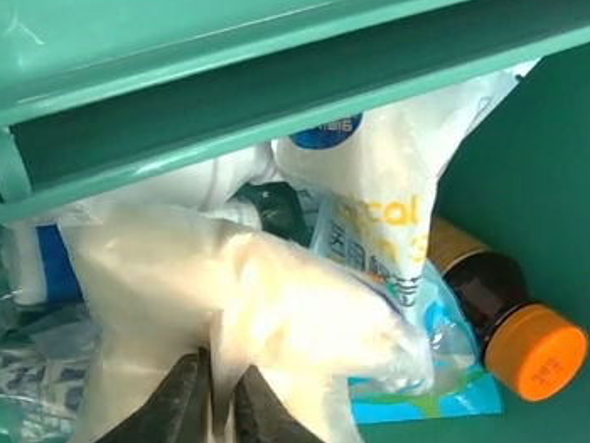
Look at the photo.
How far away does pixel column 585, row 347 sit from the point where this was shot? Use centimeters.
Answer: 22 centimeters
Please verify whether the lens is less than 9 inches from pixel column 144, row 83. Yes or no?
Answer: yes
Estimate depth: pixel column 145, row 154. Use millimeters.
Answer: 92 millimeters
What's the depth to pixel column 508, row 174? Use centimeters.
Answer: 25 centimeters
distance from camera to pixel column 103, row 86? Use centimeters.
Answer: 9 centimeters
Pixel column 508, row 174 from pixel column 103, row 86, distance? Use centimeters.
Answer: 19 centimeters
